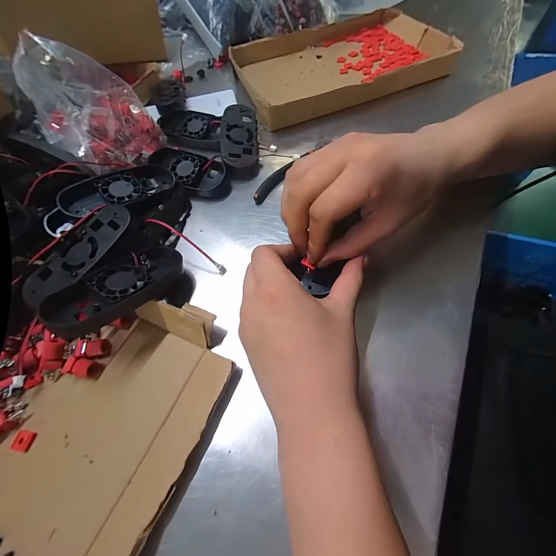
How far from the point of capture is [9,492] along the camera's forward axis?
18.9 centimetres

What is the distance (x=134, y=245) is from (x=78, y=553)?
0.741 feet

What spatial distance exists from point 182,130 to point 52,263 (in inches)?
10.23

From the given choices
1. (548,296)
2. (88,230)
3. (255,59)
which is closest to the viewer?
(88,230)

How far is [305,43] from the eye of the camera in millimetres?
498

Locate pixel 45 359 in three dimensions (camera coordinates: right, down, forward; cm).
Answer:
(-19.9, 7.0, 22.3)

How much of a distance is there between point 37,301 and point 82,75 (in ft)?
0.842

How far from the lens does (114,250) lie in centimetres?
24.0

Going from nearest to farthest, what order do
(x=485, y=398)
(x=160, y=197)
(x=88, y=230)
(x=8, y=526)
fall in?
(x=8, y=526)
(x=88, y=230)
(x=160, y=197)
(x=485, y=398)

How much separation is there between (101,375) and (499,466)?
53.1 cm

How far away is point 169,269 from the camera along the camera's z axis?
0.264m

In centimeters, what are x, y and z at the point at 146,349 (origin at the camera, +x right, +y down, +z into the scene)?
(-12.0, 6.5, 23.7)

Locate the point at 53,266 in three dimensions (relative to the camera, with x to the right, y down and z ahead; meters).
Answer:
(-0.204, -0.010, 0.237)

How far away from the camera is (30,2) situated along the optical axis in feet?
1.167

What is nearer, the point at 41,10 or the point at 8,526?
the point at 8,526

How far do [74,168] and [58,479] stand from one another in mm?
309

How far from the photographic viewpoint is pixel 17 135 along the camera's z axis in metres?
0.296

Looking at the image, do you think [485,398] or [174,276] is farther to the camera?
[485,398]

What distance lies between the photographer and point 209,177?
13.49 inches

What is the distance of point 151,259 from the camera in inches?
10.18

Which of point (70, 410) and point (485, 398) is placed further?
point (485, 398)

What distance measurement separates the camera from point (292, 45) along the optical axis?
0.495m

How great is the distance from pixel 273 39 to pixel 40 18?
1.163ft
